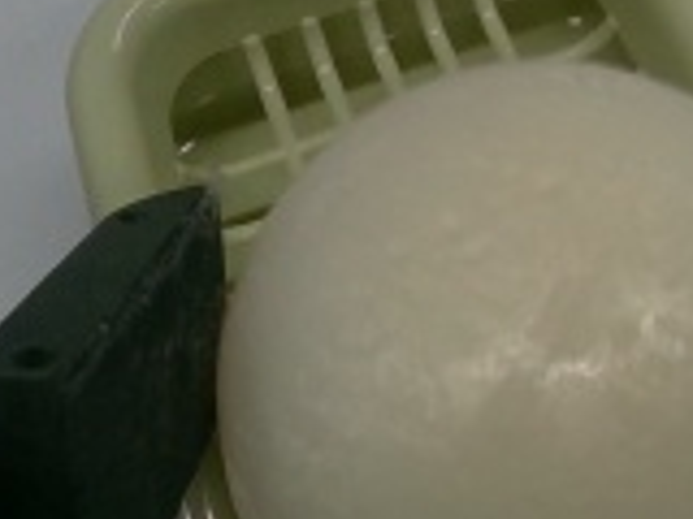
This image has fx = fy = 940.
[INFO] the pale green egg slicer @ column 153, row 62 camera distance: 13 centimeters
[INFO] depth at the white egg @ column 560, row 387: 7 centimeters
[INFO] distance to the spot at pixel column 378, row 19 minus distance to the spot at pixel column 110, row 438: 7 centimeters
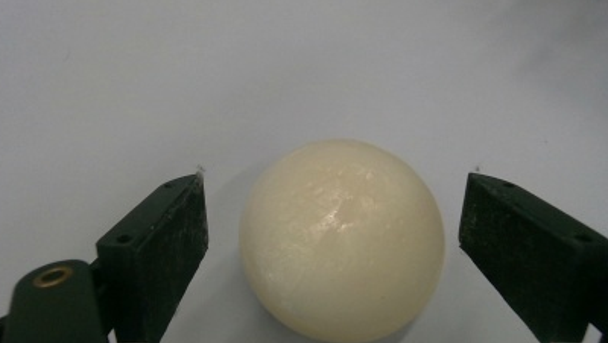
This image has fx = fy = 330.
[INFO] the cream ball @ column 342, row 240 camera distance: 10 centimeters
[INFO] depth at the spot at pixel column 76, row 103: 17 centimeters
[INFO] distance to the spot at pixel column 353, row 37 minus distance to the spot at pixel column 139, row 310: 13 centimeters
